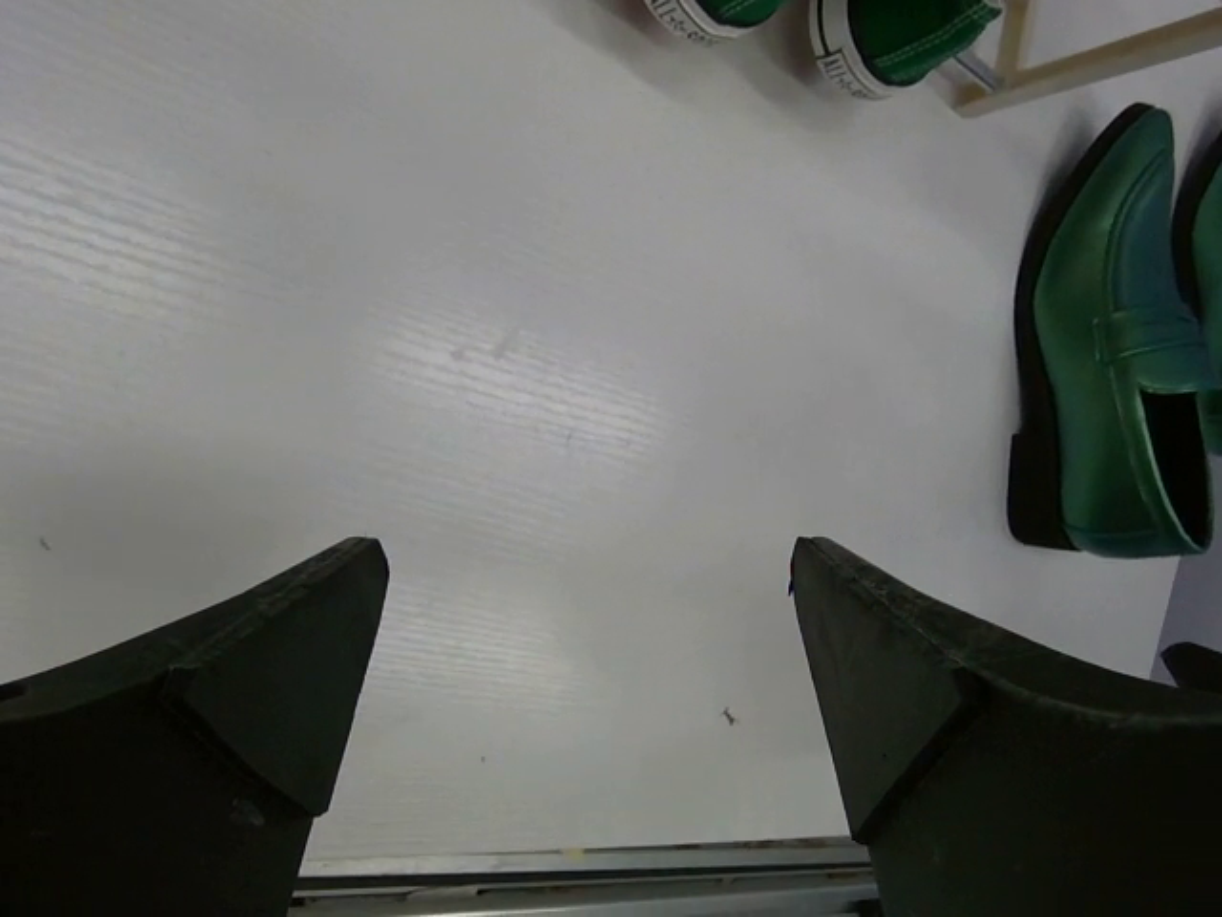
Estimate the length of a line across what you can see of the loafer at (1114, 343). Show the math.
True size ≈ 29.0 cm
Opposite edges: (1109, 554), (1120, 117)
Size in the image = √((1120 - 1109)² + (554 - 117)²) = 437 px
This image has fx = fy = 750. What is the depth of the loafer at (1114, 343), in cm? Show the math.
Depth = focal length × true size / size in the image = 750 × 29.0 / 437 = 49.8 cm
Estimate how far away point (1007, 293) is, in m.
0.50
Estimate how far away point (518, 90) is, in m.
0.30
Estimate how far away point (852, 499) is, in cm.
43.8
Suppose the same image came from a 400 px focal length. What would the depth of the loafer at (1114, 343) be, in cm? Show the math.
Depth = focal length × true size / size in the image = 400 × 29.0 / 437 = 26.5 cm
